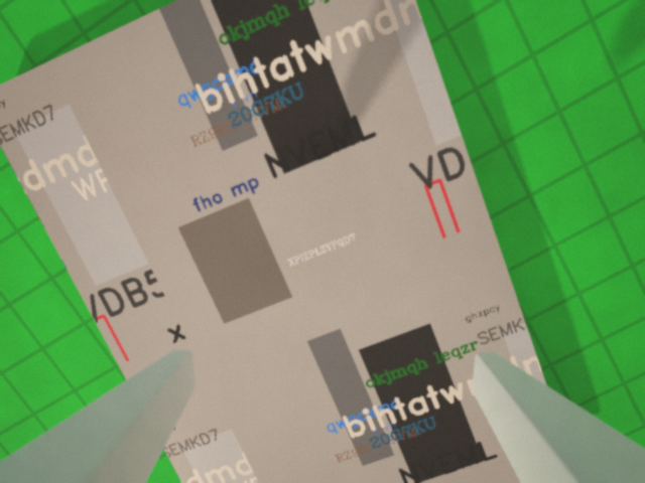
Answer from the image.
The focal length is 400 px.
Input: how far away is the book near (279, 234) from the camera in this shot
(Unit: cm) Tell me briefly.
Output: It's about 16.2 centimetres away.
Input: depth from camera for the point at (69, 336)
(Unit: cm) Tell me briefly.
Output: The depth is 19.0 centimetres.
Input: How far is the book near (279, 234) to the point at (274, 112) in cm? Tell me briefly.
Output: approx 4.8 centimetres
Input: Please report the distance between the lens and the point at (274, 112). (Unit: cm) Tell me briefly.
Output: Maybe 15.3 centimetres.
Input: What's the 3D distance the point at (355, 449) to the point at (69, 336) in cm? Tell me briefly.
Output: Straight line: 14.5 centimetres.
